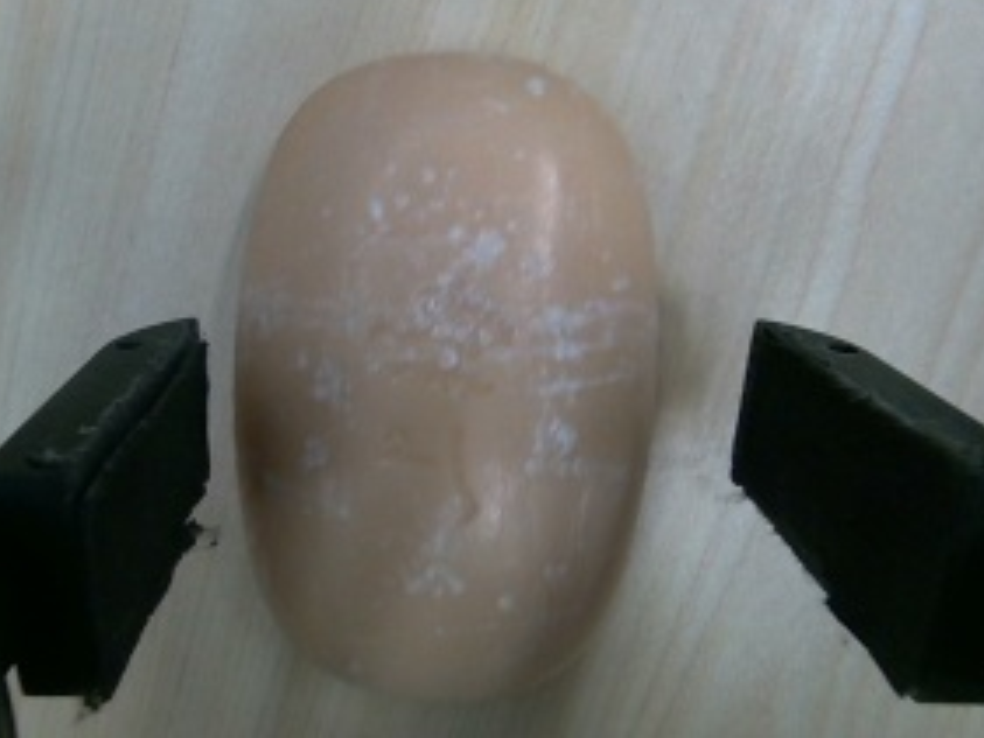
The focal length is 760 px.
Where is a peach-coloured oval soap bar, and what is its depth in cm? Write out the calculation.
Position in the image: (446, 362)
Endpoints: (236, 375), (656, 375)
Span in the image = 656 - 236 = 420 px
Physical span: about 5.5 cm
Distance from the camera = focal length * physical span / span in the image = 760 * 5.5 / 420 = 10.0 cm
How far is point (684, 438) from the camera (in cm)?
12.2
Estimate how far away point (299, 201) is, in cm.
9.8
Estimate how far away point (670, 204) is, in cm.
11.8
